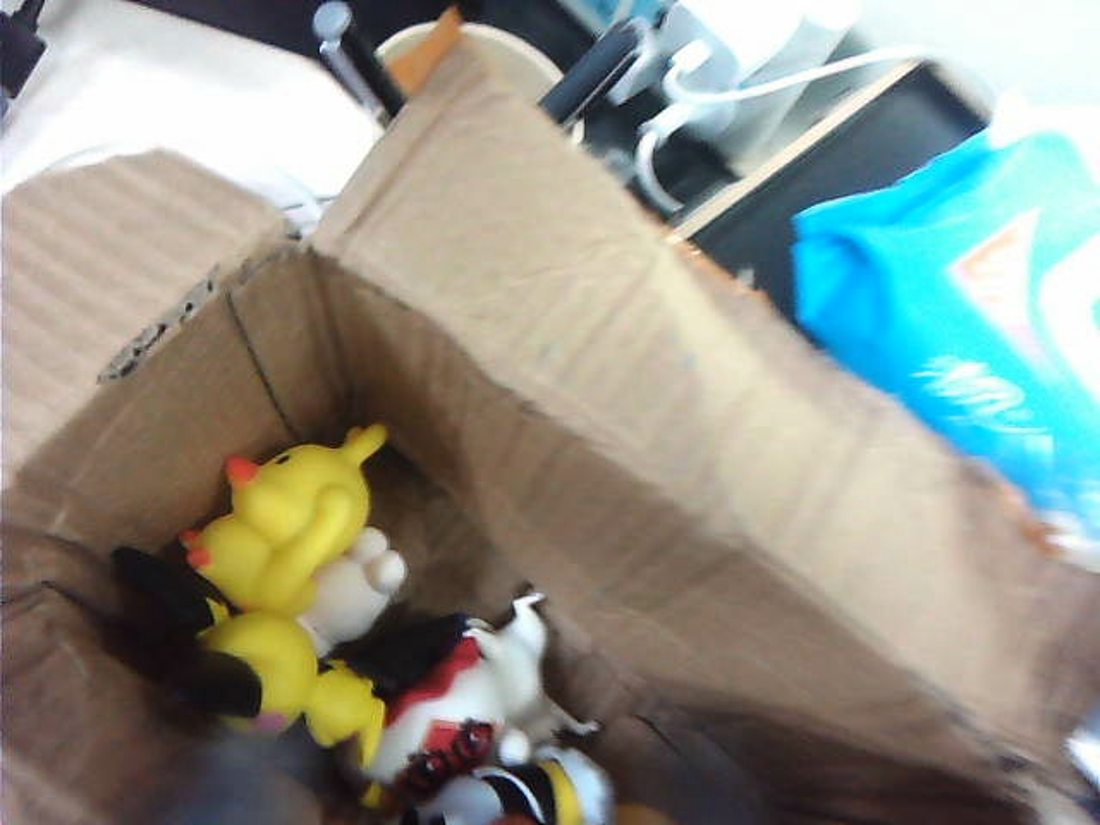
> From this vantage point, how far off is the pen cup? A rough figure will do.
Around 28 cm
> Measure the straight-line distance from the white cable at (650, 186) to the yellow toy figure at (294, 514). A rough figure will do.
Around 24 cm
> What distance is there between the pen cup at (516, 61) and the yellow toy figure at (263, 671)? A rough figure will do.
Around 22 cm
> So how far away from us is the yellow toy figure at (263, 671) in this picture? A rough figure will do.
Around 19 cm
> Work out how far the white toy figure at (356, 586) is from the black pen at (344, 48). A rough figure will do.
Around 16 cm
